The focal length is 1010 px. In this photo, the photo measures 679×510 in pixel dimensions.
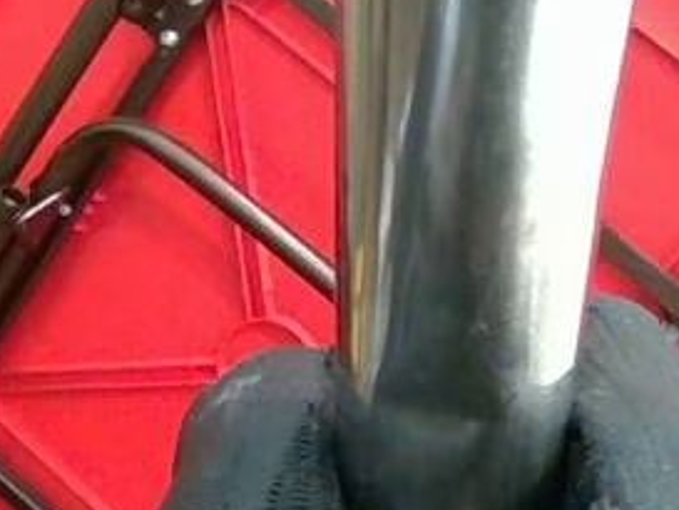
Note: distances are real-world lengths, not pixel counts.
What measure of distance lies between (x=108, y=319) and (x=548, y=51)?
637 millimetres

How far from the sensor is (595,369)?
80 mm

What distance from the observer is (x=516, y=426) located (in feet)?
0.229

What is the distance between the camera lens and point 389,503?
73mm

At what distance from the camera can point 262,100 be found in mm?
624

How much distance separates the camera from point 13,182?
62.2 centimetres

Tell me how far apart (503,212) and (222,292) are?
587mm

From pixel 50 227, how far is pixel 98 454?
0.529 feet

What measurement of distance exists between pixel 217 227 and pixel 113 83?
10.9cm

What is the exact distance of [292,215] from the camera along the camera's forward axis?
0.628 metres

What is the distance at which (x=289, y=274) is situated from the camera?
0.627 meters

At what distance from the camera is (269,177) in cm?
62.9

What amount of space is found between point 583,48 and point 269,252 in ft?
1.754

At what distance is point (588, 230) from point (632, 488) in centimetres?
1.8

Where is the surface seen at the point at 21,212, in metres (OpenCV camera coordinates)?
(-0.200, -0.026, 0.631)

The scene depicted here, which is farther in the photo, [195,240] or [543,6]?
[195,240]

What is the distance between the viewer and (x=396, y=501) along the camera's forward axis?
0.072 meters

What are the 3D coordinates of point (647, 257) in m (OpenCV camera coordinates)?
(0.173, 0.002, 0.578)

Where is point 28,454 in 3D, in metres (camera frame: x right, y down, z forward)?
(-0.222, 0.142, 0.712)
